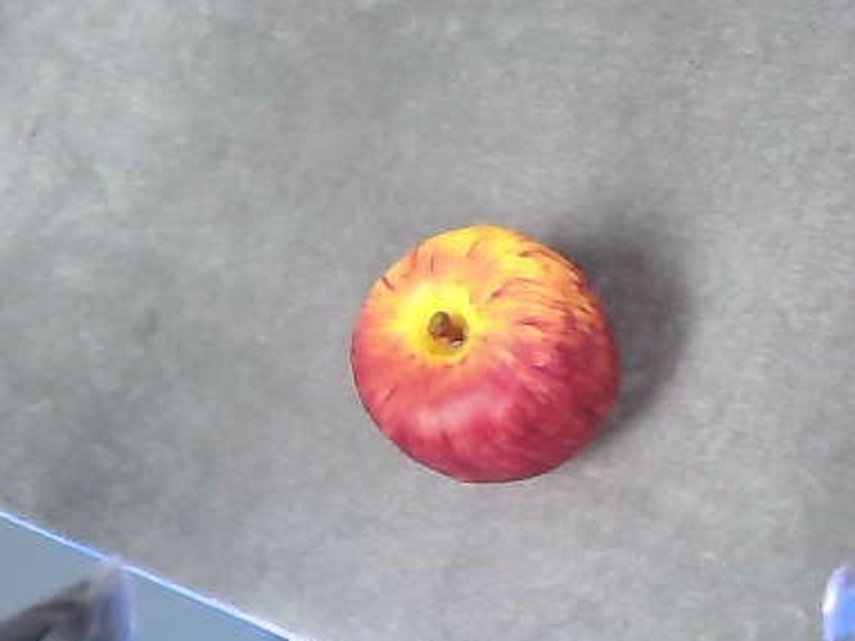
Counting only the direction the gripper points, the apple at pixel [481, 353] is ahead of the jaw tips by 13 cm.
